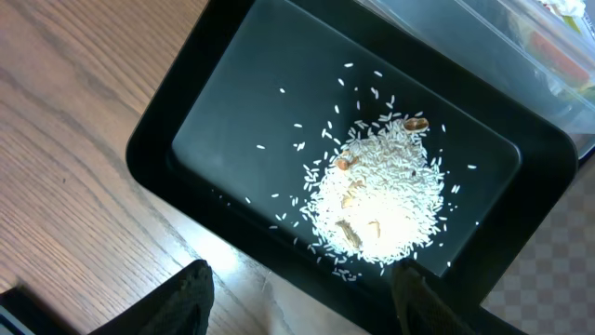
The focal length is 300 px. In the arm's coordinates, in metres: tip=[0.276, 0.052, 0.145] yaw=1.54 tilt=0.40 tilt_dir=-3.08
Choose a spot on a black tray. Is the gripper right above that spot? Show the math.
Black tray: at (219, 111)
Going straight down, the gripper lands at: (305, 199)
Gap right in the picture ≈ -0.071 m
Gap up in the picture ≈ 0.072 m
Picture right, in the arm's axes = (cos(yaw), sin(yaw)) = (cos(1.54), sin(1.54)) = (0.031, 1.000)
Picture up, in the arm's axes = (-sin(yaw), cos(yaw)) = (-1.000, 0.031)
Move = gap right · picture right + gap up · picture up = -0.071 · (0.031, 1.000) + 0.072 · (-1.000, 0.031) = (-0.074, -0.069) m
New position = tip + move = (0.276, 0.052) + (-0.074, -0.069) = (0.202, -0.017) m
Distance to move = √((-0.074)² + (-0.069)²) = 0.101 m
Lined up (within 0.02 m)? 0.101 ≥ 0.02, so no
